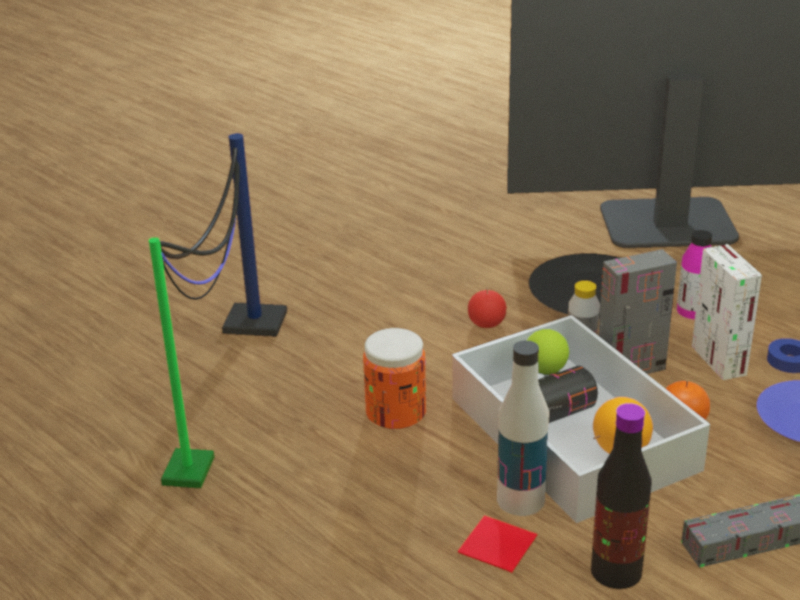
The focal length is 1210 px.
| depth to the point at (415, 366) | 1.62 metres |
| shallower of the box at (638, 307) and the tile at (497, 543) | the tile |
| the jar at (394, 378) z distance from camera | 1.61 metres |
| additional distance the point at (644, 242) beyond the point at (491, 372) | 0.35 metres |
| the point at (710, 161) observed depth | 2.08 metres |
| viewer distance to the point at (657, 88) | 2.01 metres |
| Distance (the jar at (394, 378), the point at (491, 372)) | 0.18 metres |
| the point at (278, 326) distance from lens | 1.87 metres |
